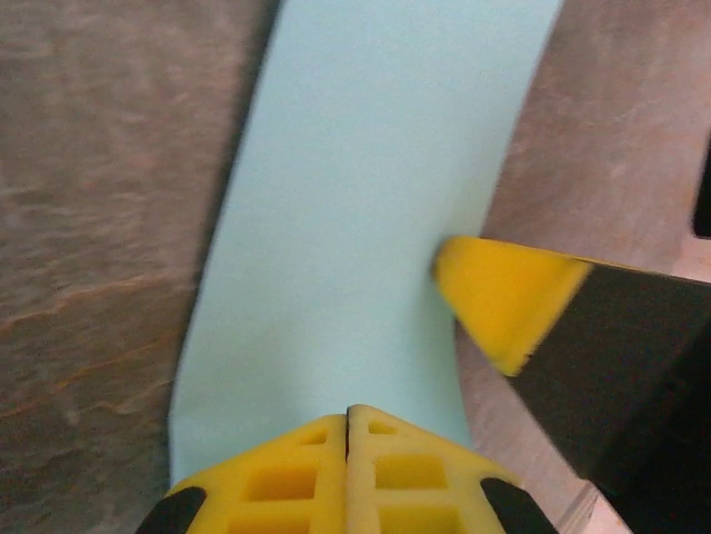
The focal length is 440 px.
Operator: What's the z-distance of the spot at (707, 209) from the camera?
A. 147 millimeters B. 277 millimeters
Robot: A
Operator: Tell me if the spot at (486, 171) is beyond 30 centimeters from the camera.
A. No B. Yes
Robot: A
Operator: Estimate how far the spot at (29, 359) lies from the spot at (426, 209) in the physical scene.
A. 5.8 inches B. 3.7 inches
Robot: B
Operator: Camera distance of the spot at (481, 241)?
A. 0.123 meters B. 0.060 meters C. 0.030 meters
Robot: A
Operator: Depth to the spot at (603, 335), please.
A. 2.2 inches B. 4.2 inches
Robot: B
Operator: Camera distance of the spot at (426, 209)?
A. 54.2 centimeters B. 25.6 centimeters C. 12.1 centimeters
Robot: C
